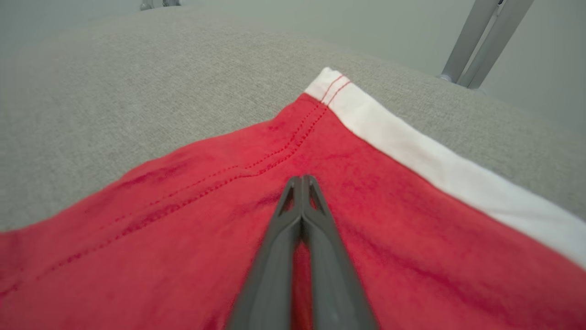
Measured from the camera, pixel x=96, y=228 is 9.5 cm away.
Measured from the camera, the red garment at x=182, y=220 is 9.7 cm away.
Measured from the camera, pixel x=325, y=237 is 7.0 cm away.
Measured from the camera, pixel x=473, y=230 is 9.4 cm away.
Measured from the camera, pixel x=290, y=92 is 17.1 cm away.
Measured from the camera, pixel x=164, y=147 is 13.4 cm away.
